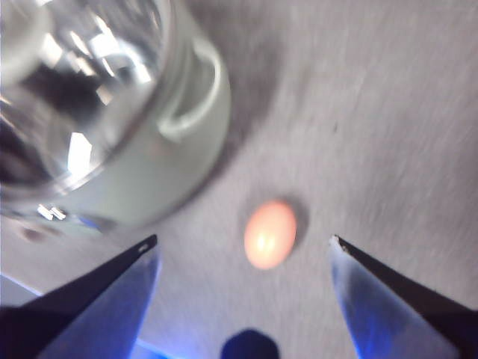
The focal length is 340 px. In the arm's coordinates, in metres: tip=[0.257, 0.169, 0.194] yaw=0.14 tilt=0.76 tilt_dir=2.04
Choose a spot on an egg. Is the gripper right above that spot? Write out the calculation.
Egg: at (269, 234)
Spot straight below the gripper: (302, 274)
Gap right in the picture ≈ -0.021 m
Gap up in the picture ≈ 0.030 m
Picture right, in the arm's axes = (cos(yaw), sin(yaw)) = (cos(0.14), sin(0.14)) = (0.990, 0.140)
Picture up, in the arm's axes = (-sin(yaw), cos(yaw)) = (-0.140, 0.990)
Move = gap right * picture right + gap up * picture up = -0.021 * (0.990, 0.140) + 0.030 * (-0.140, 0.990) = (-0.025, 0.027) m
Goal = tip + move = (0.257, 0.169) + (-0.025, 0.027) = (0.232, 0.196) m
Length of the move = sqrt((-0.025)^2 + 0.027^2) = 0.037 m
Lined up (within 0.02 m)? 0.037 >= 0.02, so no
